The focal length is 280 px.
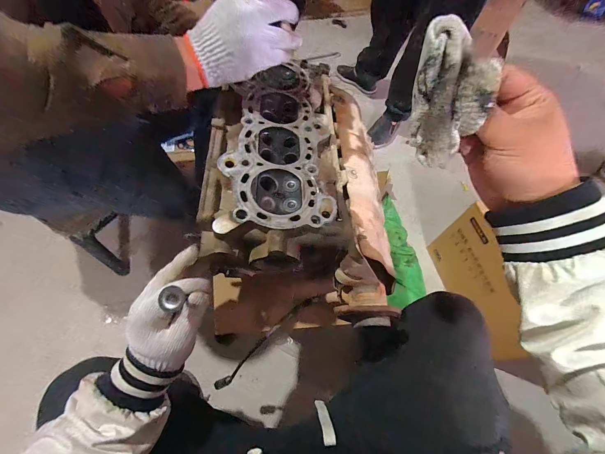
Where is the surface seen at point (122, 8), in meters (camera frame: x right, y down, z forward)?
(-0.361, -0.438, 0.557)

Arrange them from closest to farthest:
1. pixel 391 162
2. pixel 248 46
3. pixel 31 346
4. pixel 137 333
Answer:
pixel 137 333 → pixel 248 46 → pixel 31 346 → pixel 391 162

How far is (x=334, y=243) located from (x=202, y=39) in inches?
12.35

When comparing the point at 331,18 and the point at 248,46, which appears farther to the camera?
the point at 331,18

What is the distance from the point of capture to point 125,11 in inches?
22.19

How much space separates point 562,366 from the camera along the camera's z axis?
8.61 inches

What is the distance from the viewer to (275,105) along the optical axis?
44.3 cm

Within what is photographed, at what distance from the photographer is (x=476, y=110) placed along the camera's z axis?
0.661ft

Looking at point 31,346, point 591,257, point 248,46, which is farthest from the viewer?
point 31,346

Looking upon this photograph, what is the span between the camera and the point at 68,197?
2.242 ft

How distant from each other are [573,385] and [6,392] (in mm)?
1244

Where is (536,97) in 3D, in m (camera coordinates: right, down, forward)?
(0.180, -0.099, 0.213)

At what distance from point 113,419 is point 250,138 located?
0.369 metres

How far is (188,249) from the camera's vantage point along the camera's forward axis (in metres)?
0.328

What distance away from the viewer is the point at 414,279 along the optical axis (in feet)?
3.162

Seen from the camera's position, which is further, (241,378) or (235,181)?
(241,378)

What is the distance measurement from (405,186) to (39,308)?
131.5 centimetres

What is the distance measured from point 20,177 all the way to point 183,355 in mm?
530

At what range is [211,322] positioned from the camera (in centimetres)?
80.4

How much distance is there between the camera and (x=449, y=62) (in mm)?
194

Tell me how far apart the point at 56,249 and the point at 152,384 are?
0.635 metres

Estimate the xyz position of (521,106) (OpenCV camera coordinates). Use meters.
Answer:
(0.172, -0.094, 0.217)

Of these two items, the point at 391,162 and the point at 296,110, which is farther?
the point at 391,162
